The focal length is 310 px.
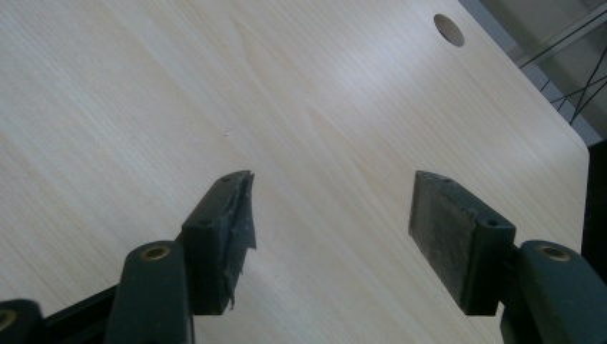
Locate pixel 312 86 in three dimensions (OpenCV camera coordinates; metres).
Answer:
(0.007, -0.063, 0.232)

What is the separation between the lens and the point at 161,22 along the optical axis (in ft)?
0.633

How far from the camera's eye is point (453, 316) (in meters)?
0.210

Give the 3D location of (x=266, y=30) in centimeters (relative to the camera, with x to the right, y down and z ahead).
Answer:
(-2.7, -10.5, 23.2)

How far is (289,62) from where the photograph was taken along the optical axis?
23.1 centimetres

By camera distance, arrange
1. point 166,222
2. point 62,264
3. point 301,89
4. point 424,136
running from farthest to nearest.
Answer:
point 424,136, point 301,89, point 166,222, point 62,264

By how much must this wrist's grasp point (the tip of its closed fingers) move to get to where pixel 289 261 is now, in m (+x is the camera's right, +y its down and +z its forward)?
(-0.016, 0.043, 0.060)

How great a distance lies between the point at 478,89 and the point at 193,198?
13.28 inches

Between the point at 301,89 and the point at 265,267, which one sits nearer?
the point at 265,267

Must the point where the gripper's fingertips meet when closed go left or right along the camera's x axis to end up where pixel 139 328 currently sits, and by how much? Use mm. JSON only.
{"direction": "left", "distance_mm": 34}

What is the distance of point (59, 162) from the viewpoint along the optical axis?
140mm

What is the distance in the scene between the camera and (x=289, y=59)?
23.3 centimetres

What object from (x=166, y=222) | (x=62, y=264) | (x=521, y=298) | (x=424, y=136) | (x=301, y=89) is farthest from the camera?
(x=424, y=136)

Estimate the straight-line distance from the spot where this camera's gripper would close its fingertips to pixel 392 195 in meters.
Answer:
0.129

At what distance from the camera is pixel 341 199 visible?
20.5cm

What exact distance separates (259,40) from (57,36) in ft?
0.389

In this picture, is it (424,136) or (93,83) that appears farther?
(424,136)

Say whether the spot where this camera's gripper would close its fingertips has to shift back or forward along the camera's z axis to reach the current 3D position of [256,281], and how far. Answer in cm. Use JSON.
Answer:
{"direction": "forward", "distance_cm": 4.8}

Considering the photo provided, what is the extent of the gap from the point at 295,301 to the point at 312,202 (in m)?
0.058

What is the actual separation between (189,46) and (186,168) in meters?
0.083

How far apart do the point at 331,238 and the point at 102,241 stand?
4.69 inches

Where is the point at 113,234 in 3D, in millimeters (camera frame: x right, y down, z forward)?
(-85, 28, 139)

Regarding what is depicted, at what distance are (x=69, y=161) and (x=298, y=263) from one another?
12.3cm

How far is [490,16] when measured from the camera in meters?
1.275

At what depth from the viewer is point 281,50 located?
0.231 meters

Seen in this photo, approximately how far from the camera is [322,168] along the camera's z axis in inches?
8.16
